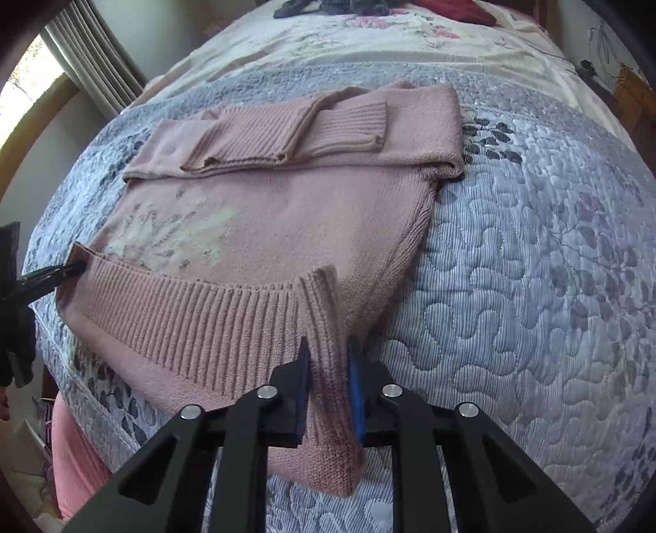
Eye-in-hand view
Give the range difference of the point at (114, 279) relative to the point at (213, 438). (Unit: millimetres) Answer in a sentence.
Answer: The extra depth of the point at (114, 279) over the point at (213, 438) is 139 millimeters.
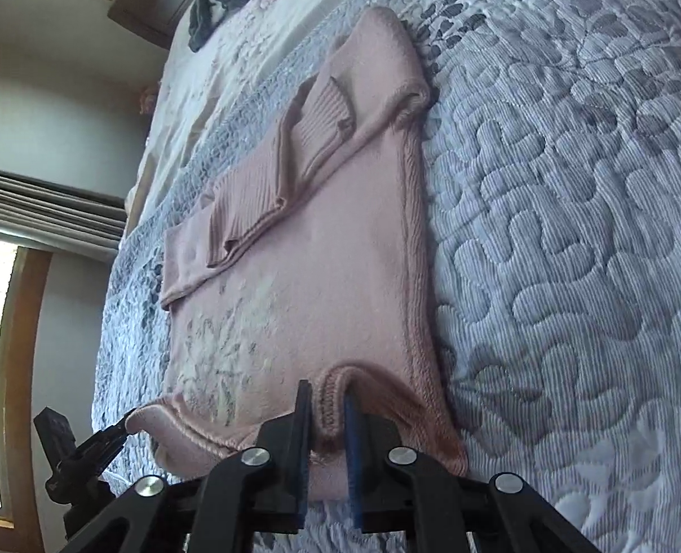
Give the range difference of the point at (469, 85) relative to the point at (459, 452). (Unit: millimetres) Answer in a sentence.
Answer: The extra depth of the point at (469, 85) over the point at (459, 452) is 49 millimeters.
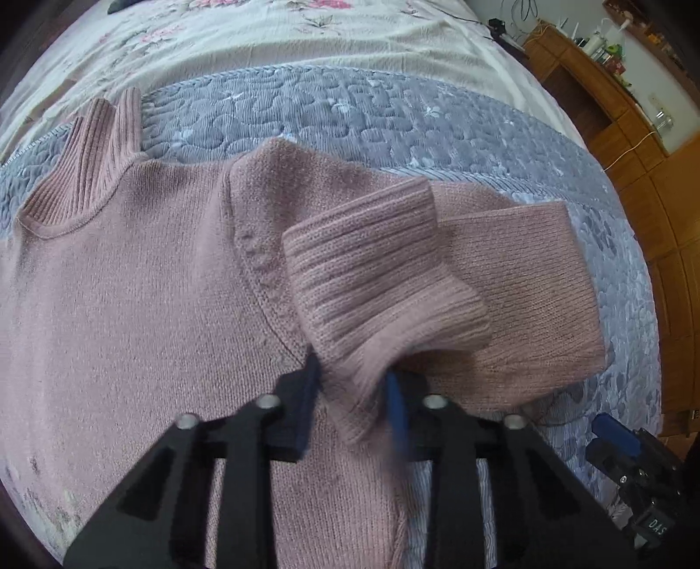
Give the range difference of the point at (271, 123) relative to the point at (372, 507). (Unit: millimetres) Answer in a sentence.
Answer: The extra depth of the point at (271, 123) over the point at (372, 507) is 76 millimeters.
